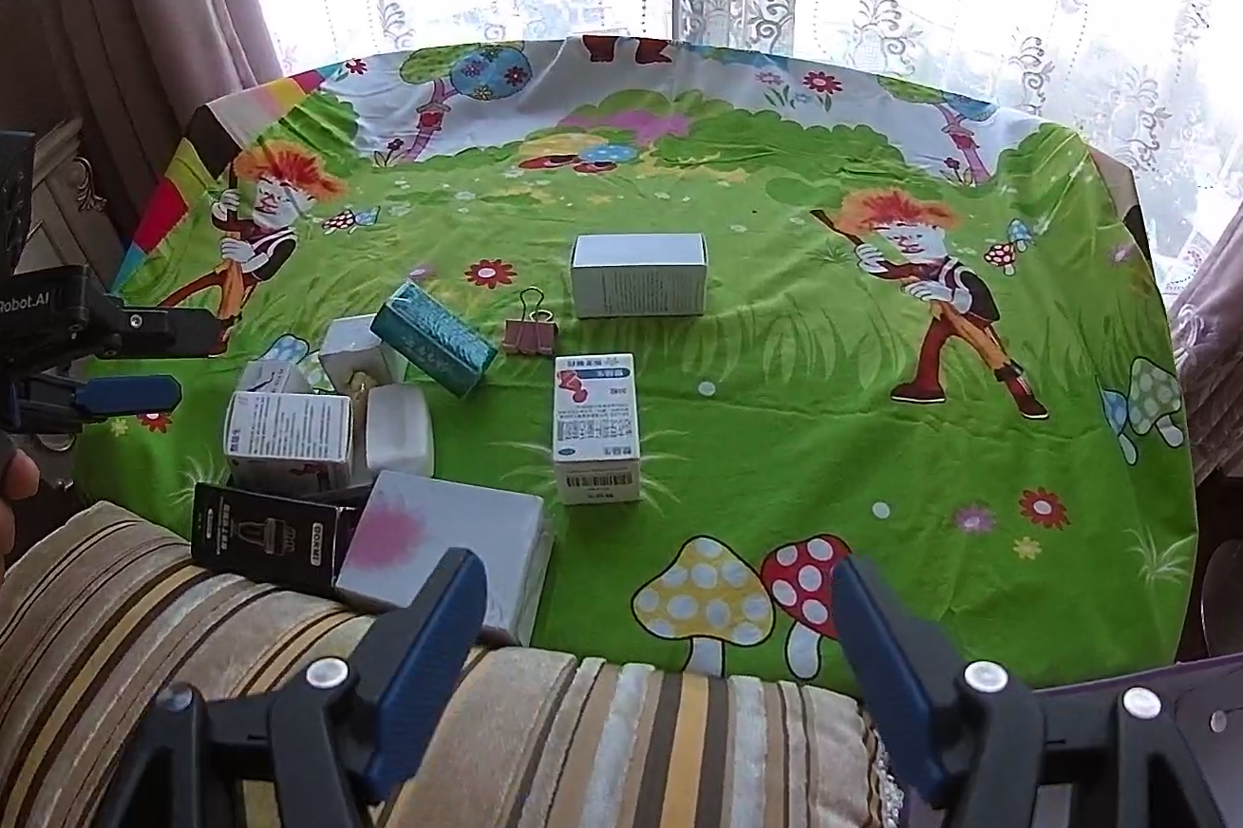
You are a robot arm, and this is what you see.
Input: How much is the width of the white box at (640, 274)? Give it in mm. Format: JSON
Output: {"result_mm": 54}
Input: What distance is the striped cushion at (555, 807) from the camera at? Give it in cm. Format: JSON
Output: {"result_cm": 14.1}
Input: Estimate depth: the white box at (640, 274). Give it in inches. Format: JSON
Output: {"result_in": 13.8}
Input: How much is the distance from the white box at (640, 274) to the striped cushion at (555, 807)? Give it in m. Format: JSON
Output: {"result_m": 0.289}
